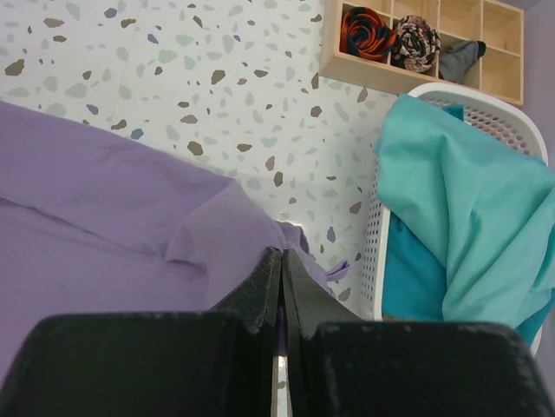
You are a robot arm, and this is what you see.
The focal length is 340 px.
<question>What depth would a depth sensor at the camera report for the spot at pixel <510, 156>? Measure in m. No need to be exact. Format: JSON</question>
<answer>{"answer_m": 0.36}</answer>
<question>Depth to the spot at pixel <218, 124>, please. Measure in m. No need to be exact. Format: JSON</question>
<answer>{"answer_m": 0.44}</answer>
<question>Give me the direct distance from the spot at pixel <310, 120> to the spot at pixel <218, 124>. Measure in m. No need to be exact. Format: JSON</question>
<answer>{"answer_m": 0.13}</answer>
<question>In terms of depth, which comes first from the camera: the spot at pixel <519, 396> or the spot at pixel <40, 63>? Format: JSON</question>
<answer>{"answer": "spot at pixel <519, 396>"}</answer>
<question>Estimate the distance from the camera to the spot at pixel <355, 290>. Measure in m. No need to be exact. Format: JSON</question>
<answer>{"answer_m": 0.46}</answer>
